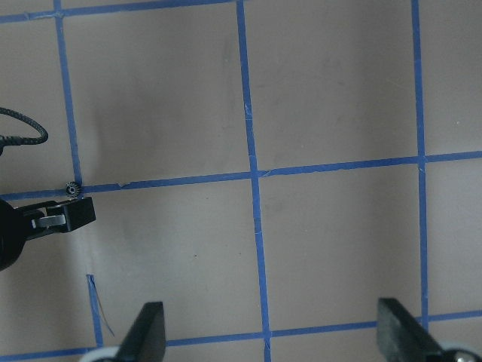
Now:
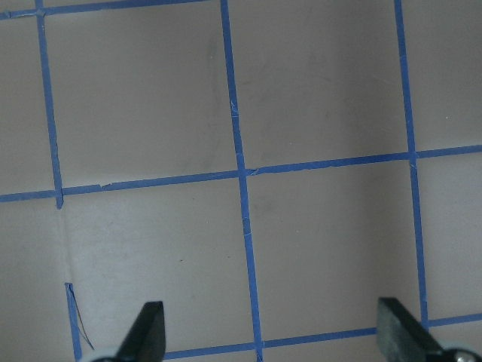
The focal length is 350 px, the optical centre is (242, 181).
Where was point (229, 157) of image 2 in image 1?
[242, 158]
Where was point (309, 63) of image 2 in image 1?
[323, 67]
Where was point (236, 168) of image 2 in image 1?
[248, 169]
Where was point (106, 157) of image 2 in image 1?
[124, 157]
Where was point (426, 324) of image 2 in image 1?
[426, 320]
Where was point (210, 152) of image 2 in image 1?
[224, 154]
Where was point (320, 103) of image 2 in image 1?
[332, 107]
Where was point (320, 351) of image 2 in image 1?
[324, 341]
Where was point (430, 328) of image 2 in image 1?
[430, 324]
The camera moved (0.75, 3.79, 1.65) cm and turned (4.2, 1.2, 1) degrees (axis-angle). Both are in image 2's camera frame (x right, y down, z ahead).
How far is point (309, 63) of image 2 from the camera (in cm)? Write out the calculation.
Same point in image 1: (323, 67)
Lens distortion: small
With the camera's turn undone = (323, 67) rotated by (-4.2, -1.2, -1) degrees = (312, 94)
Disparity in y = 94 - 63 = 31 px
Pixels from centre = 94 - 181 = -87 px
Depth = (focal length * move down - pixels from centre * move ahead) / disparity = (350 * 3.79 - (-87) * 1.65) / 31 = (1326.5 - (-143.55)) / 31 = 1470.05 / 31 = 47.4 cm
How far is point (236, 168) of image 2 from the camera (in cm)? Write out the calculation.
Same point in image 1: (248, 169)
Lens distortion: small
With the camera's turn undone = (248, 169) rotated by (-4.2, -1.2, -1) degrees = (241, 195)
Disparity in y = 195 - 168 = 27 px
Pixels from centre = 195 - 181 = 14 px
Depth = (focal length * move down - pixels from centre * move ahead) / disparity = (350 * 3.79 - 14 * 1.65) / 27 = (1326.5 - 23.1) / 27 = 1303.4 / 27 = 48.3 cm
